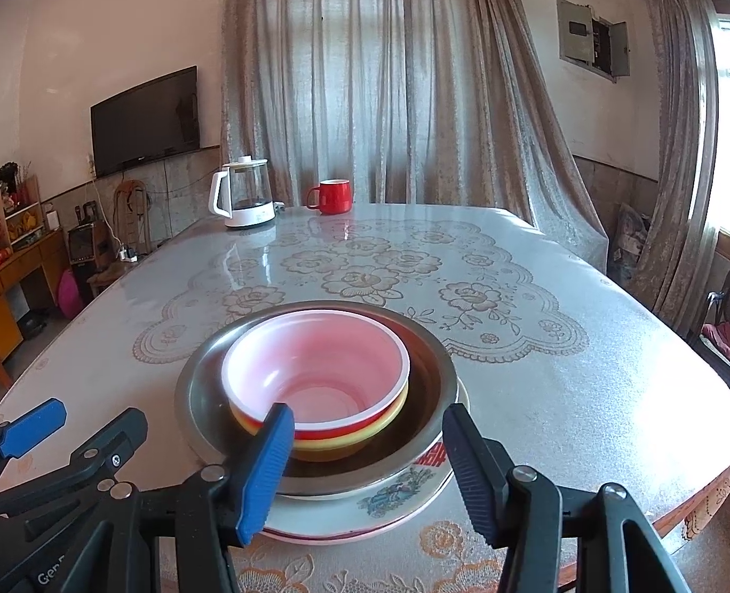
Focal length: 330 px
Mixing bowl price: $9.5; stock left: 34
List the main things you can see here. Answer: Bowls, plates, kettle, red mug, table, curtains, television
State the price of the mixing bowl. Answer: $9.5
What depth would a depth sensor at the camera report for the spot at (x=160, y=398)? Answer: 25.8 cm
Estimate how far from the lens the tabletop at (x=588, y=376) is. Answer: 27.9 cm
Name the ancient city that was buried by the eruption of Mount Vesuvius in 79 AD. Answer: Pompeii was buried by the eruption of Mount Vesuvius in 79 AD.
Depth reading at the red bowl at (x=316, y=371)? Answer: 24.6 cm
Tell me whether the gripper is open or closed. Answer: The gripper is open, with its fingers spread wide apart.
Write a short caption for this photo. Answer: Nested bowls on a dining table
Which is farther from the spot the photo was taken from, the spot at (x=426, y=390) or the yellow bowl at (x=358, y=434)? Answer: The spot at (x=426, y=390)
